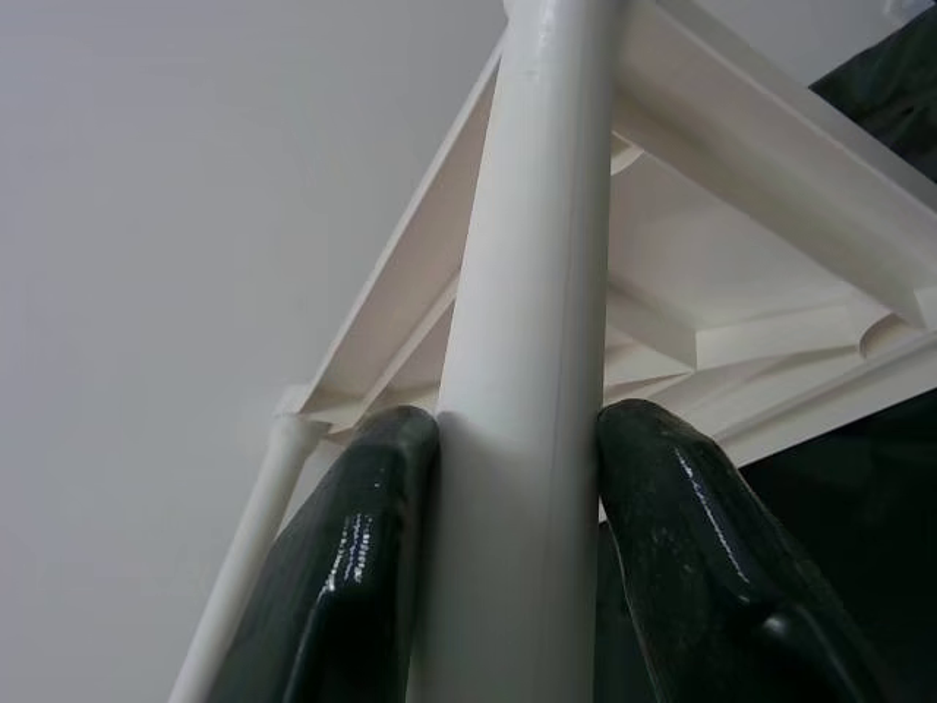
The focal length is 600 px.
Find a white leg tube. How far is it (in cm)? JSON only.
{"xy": [508, 608], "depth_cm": 7.9}
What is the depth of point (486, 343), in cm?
10.2
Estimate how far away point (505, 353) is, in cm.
10.0
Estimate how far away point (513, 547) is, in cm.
8.3
